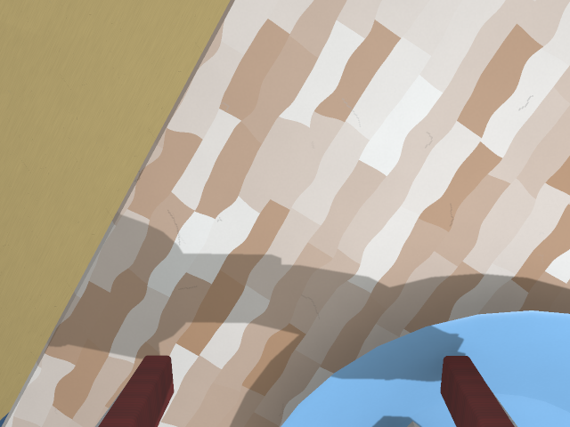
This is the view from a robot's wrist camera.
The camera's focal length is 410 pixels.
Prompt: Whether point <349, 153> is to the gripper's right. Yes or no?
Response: Yes.

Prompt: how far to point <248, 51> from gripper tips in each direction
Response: 2.0 cm to the left; 11.1 cm up; 2.1 cm forward.

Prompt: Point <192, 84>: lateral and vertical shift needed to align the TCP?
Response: 4.0 cm to the left; 10.0 cm up.

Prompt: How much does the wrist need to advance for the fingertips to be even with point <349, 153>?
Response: About 1.9 cm.

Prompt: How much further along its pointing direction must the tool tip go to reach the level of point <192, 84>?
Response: About 2.1 cm.

